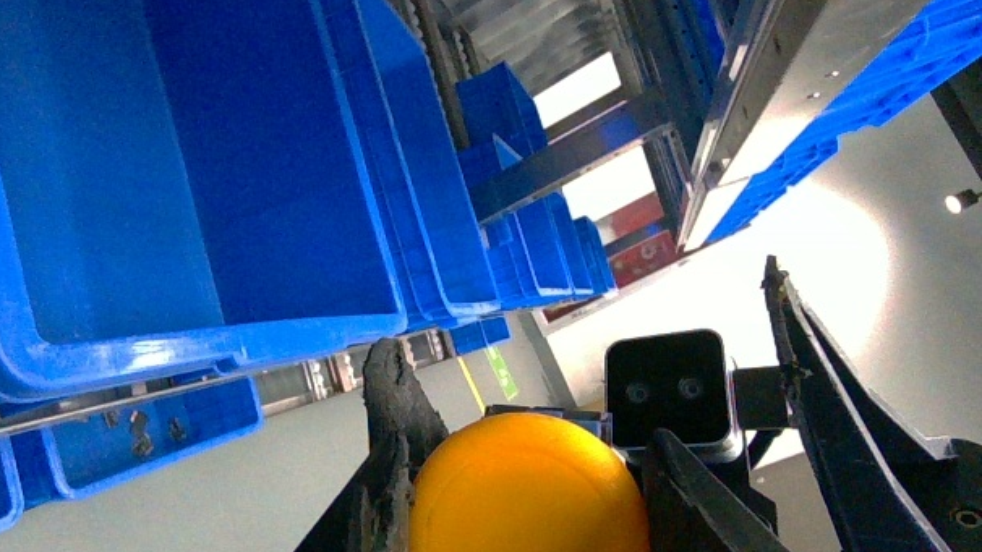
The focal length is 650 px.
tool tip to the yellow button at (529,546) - 2 centimeters.
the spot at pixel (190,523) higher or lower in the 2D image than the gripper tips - Lower.
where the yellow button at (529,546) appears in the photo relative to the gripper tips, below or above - Below.
